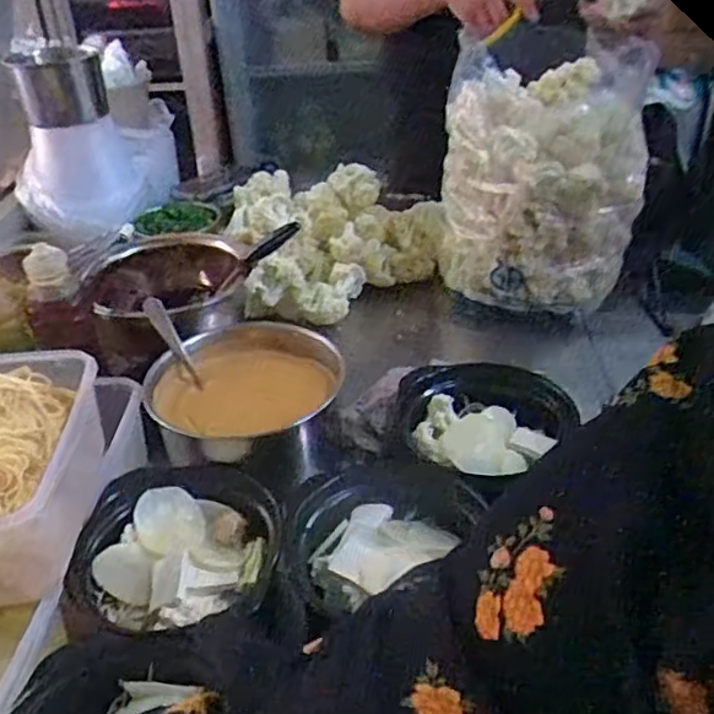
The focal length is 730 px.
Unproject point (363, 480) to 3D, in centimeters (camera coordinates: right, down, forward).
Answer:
(0.6, 11.2, 66.6)

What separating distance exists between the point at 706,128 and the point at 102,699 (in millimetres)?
2460

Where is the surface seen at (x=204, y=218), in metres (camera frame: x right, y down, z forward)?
(-0.236, -0.213, 1.132)

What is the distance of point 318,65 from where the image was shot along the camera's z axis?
85.75 inches

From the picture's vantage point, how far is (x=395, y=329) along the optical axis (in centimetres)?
104.7

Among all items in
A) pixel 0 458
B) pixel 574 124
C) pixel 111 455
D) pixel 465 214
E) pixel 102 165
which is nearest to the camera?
pixel 0 458

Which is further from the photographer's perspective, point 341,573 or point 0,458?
point 341,573

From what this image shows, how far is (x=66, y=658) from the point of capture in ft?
1.76

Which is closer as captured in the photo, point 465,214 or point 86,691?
point 86,691

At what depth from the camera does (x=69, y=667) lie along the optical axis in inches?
21.08

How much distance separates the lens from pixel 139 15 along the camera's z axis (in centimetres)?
251.6

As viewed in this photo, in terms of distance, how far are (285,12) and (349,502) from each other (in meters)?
1.73

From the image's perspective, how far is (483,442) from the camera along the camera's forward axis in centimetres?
72.1

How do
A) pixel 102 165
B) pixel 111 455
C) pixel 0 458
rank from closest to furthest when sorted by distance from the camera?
pixel 0 458
pixel 111 455
pixel 102 165

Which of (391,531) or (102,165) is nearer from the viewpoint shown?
(391,531)

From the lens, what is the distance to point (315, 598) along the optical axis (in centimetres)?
59.0

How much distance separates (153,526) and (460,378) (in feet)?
1.13

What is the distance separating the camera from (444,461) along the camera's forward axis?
26.85 inches

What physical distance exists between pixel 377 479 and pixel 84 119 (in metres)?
0.75

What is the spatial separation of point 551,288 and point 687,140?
1639 millimetres

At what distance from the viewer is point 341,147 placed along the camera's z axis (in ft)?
8.80

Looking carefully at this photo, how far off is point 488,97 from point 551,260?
0.733ft

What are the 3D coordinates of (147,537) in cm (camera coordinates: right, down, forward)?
(-18.2, 15.8, 64.0)
